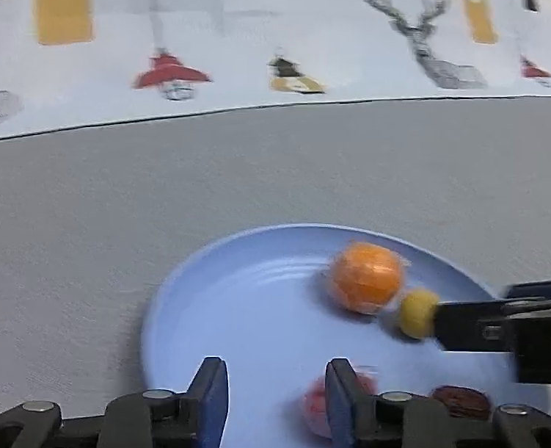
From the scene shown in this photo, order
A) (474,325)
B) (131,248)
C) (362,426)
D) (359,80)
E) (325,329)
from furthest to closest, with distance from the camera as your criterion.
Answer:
(359,80) → (131,248) → (325,329) → (474,325) → (362,426)

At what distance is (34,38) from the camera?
1.597ft

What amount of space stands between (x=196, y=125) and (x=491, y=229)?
0.271m

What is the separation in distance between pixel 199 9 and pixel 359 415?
1.784 feet

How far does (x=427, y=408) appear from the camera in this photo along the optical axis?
103mm

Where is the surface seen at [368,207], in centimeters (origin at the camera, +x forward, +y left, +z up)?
(41.3, -7.1, 1.3)

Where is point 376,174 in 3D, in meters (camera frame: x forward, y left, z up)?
(0.459, -0.085, 0.042)

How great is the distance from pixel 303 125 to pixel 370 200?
5.13 inches

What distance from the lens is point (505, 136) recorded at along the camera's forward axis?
59.0 centimetres

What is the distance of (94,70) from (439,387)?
428 millimetres

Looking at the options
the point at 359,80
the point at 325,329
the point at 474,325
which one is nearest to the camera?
the point at 474,325

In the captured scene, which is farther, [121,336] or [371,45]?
[371,45]

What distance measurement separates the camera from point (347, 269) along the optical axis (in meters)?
0.297

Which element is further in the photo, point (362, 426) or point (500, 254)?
point (500, 254)

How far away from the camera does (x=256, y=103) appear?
1.776 ft

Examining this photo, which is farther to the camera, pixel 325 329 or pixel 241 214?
pixel 241 214

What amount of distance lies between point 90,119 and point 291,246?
0.812 ft

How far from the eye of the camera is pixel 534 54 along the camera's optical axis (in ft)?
2.783

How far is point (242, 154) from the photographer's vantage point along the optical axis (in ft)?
1.479

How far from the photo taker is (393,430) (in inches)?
4.15

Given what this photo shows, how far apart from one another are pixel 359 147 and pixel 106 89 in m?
0.248

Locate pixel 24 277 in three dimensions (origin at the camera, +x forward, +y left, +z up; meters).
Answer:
(0.292, 0.146, -0.030)

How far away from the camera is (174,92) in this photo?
0.519 metres
